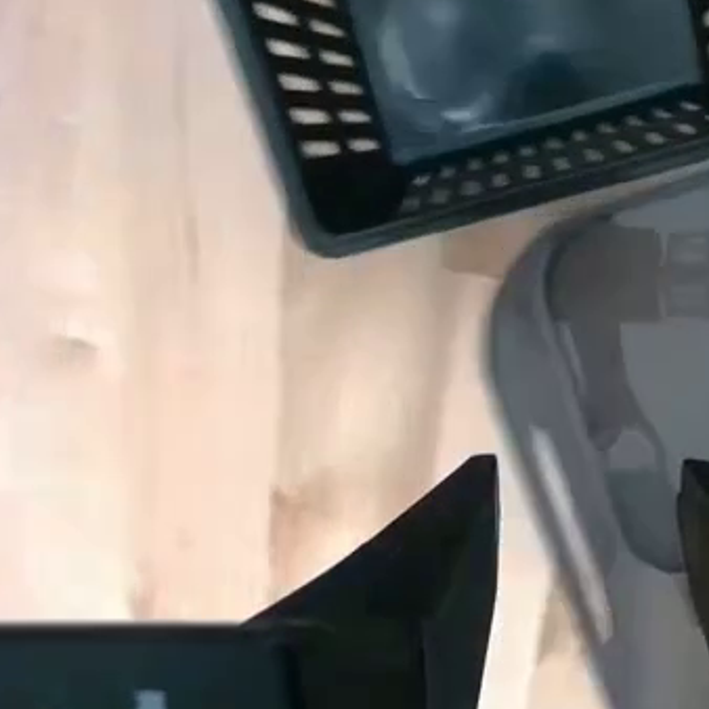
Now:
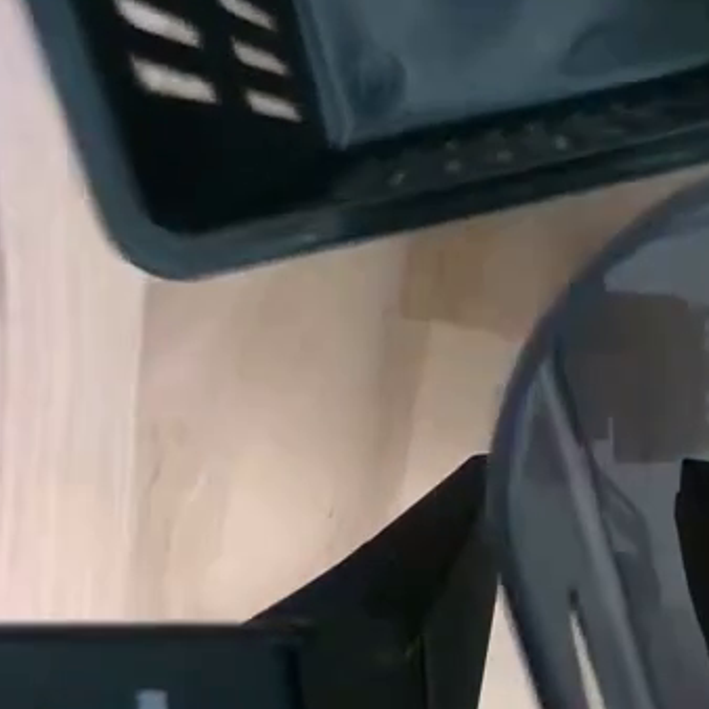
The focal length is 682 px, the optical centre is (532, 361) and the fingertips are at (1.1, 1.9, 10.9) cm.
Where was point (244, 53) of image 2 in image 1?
[346, 116]
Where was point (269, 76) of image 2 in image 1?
[360, 125]
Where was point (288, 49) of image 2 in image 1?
[367, 104]
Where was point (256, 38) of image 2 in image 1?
[351, 104]
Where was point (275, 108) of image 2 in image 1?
[365, 145]
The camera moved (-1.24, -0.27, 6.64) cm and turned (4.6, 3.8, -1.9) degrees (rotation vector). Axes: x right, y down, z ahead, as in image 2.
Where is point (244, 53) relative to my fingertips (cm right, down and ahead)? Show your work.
Same point in image 1: (346, 116)
Lens distortion: small
With the camera's turn undone = (346, 116) rotated by (-4.6, -3.8, 1.9) degrees = (309, 165)
Shift in y = 165 − 53 = 112 px
Pixels from centre = 165 − 361 = -196 px
Depth = (focal length × move down − pixels from centre × move ahead) ÷ shift = (682 × (-0.27) − (-196) × 6.64) ÷ 112 = (-184.14 − (-1301.44)) ÷ 112 = 1117.3 ÷ 112 = 10.0 cm
Right of the camera = (x − centre x) × depth ÷ focal length = (244 − 532) × 10.0 ÷ 682 = -4.2 cm
Down from the camera = (y − centre y) × depth ÷ focal length = (53 − 361) × 10.0 ÷ 682 = -4.5 cm
From the fingertips = (right, down, depth) − fingertips = (-4.2, -4.5, 10.0) − (1.1, 1.9, 10.9) = (-5.3, -6.4, -0.9) cm
Would the fingertips close on that exact spot? no
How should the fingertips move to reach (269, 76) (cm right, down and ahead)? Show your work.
Same point in image 1: (360, 125)
Lens distortion: small
With the camera's turn undone = (360, 125) rotated by (-4.6, -3.8, 1.9) degrees = (323, 175)
Shift in y = 175 − 76 = 99 px
Pixels from centre = 175 − 361 = -186 px
Depth = (focal length × move down − pixels from centre × move ahead) ÷ shift = (682 × (-0.27) − (-186) × 6.64) ÷ 99 = (-184.14 − (-1235.04)) ÷ 99 = 1050.9 ÷ 99 = 10.6 cm
Right of the camera = (x − centre x) × depth ÷ focal length = (269 − 532) × 10.6 ÷ 682 = -4.1 cm
Down from the camera = (y − centre y) × depth ÷ focal length = (76 − 361) × 10.6 ÷ 682 = -4.4 cm
From the fingertips = (right, down, depth) − fingertips = (-4.1, -4.4, 10.6) − (1.1, 1.9, 10.9) = (-5.2, -6.3, -0.3) cm
Would the fingertips close on that exact spot? no
